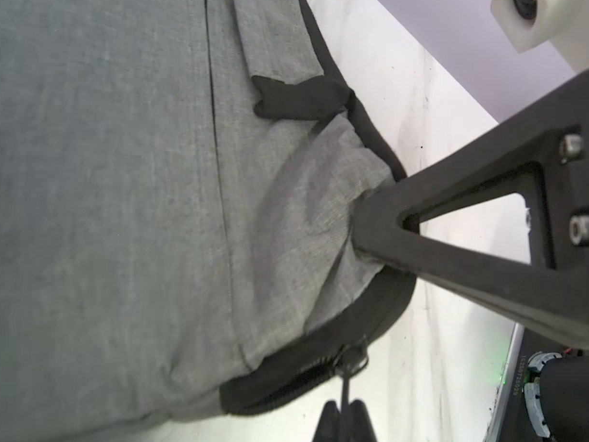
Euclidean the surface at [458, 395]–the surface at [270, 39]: 26.1 cm
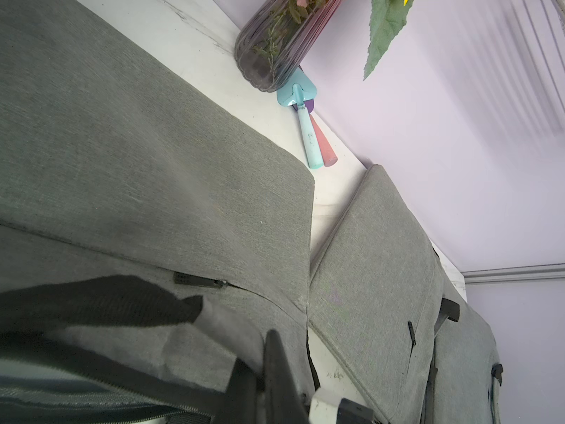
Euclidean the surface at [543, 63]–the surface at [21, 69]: 64.8 cm
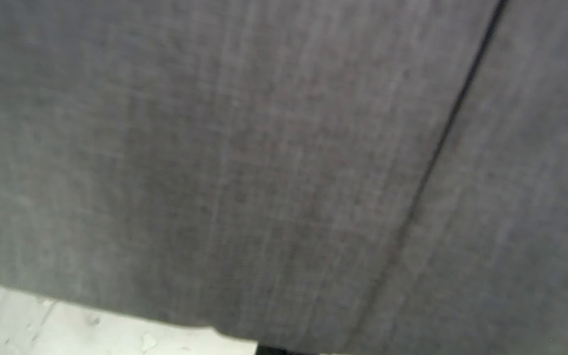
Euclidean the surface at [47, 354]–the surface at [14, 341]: 1.4 cm
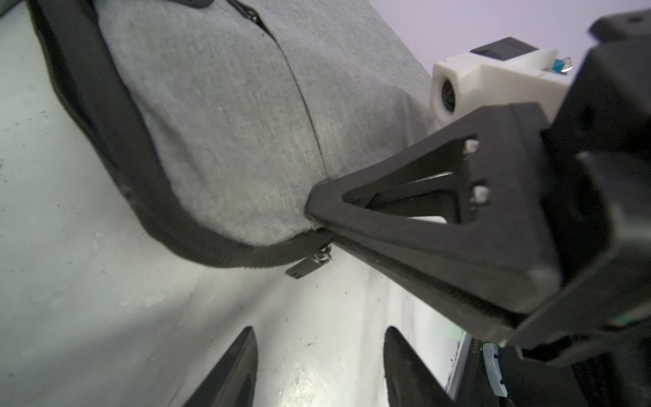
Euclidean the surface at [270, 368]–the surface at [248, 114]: 12.8 cm
